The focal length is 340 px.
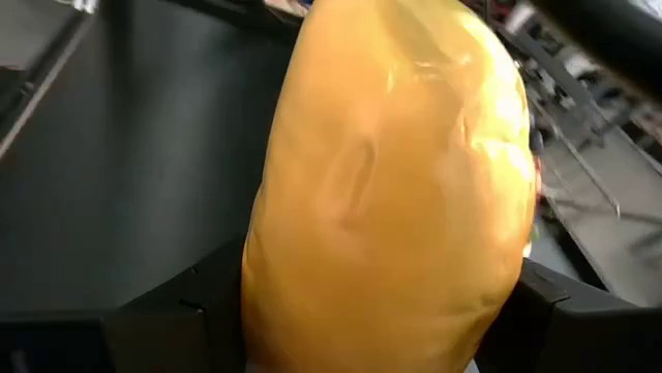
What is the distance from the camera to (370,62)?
64 mm

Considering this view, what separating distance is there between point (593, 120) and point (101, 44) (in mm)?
3752

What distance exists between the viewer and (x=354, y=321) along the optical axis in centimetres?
6.4

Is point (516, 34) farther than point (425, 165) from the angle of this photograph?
Yes

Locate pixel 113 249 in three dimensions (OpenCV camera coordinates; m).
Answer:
(-0.168, 0.051, 0.260)

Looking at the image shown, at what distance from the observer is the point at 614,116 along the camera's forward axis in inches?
115.46

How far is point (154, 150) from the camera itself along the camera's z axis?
334mm

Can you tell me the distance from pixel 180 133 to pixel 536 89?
3.799m

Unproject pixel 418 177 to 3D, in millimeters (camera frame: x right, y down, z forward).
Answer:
(16, -1, 60)

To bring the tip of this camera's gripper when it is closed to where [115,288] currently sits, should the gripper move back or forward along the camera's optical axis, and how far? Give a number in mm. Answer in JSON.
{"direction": "forward", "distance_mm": 134}

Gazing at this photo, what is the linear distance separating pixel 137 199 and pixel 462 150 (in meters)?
0.303

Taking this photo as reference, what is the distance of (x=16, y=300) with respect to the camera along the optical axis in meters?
0.216

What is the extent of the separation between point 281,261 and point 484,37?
62 mm

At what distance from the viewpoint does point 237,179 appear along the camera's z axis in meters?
0.353

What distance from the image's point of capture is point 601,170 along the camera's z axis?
3.111 metres

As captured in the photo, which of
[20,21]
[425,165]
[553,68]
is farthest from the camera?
[553,68]

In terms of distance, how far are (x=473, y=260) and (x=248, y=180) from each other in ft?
1.039

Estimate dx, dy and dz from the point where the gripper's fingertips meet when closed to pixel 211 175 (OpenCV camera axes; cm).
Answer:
(-13.0, -2.7, 23.4)

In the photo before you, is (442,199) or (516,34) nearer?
(442,199)

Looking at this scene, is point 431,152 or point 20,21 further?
point 20,21

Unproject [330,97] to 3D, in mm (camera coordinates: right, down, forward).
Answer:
(0, -17, 65)

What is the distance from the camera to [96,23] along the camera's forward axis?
42.2 centimetres

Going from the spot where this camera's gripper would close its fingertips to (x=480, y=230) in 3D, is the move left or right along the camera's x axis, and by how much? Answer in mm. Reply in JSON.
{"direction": "right", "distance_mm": 18}

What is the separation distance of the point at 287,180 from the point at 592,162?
157.01 inches

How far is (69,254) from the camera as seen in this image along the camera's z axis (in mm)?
246

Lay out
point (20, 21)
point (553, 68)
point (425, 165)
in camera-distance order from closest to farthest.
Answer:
point (425, 165)
point (20, 21)
point (553, 68)

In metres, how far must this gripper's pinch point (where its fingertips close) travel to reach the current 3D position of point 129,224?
0.244
